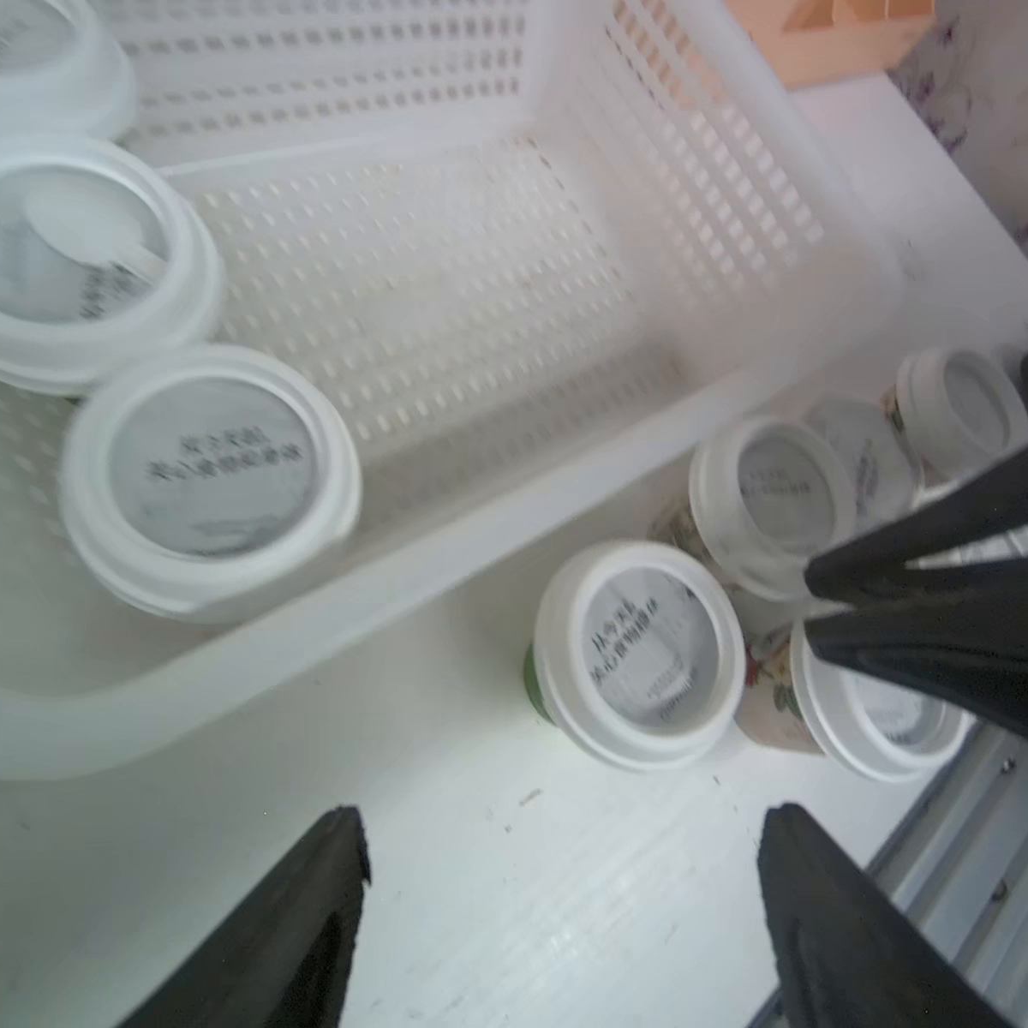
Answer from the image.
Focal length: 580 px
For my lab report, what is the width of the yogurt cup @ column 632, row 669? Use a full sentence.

The width across the yogurt cup @ column 632, row 669 works out to 69 mm.

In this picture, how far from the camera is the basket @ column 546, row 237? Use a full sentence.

Seen from the camera, the basket @ column 546, row 237 lies at a depth of 331 mm.

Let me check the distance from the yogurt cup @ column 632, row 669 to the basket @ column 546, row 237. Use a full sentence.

The direct distance between the yogurt cup @ column 632, row 669 and the basket @ column 546, row 237 works out to 242 mm.

